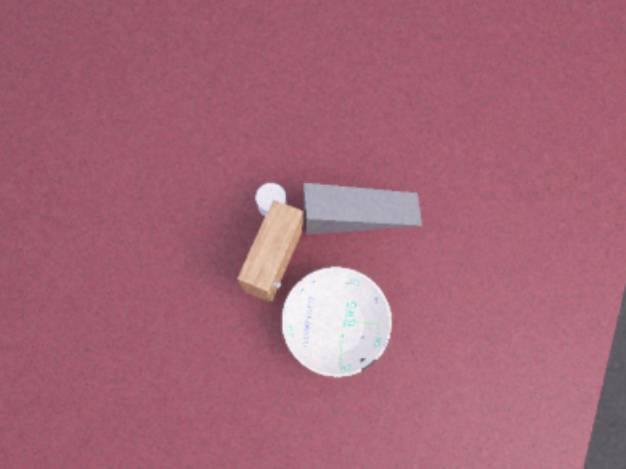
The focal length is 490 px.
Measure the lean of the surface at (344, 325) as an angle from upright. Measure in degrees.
90
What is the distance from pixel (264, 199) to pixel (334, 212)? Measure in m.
0.092
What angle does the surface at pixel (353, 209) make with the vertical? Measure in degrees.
68
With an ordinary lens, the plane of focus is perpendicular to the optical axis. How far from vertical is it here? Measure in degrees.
72
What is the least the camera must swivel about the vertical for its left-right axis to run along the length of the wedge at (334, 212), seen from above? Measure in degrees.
5
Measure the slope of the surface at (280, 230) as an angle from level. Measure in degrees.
0
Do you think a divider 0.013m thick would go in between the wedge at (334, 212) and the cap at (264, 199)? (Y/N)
Y
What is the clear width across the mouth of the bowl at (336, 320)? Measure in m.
0.121
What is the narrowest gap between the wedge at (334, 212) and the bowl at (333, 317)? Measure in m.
0.055
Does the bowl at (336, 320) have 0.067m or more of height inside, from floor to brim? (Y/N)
N
